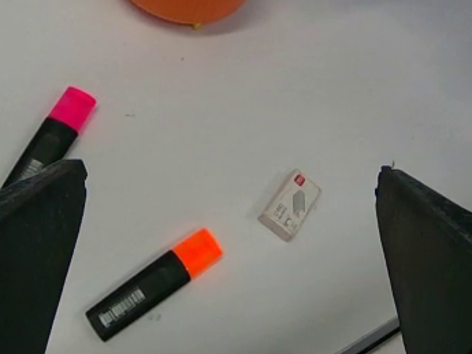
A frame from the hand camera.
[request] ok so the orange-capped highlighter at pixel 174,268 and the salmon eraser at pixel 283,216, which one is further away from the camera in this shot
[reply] The salmon eraser.
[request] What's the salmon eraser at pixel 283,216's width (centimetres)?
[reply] 3.0 centimetres.
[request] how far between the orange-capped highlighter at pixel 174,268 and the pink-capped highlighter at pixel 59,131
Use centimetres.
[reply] 13.2 centimetres.
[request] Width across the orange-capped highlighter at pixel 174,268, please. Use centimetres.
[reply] 2.5 centimetres.
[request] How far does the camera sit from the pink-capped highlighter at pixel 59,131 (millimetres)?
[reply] 400 millimetres.
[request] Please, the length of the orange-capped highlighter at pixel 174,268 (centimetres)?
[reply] 10.5 centimetres.
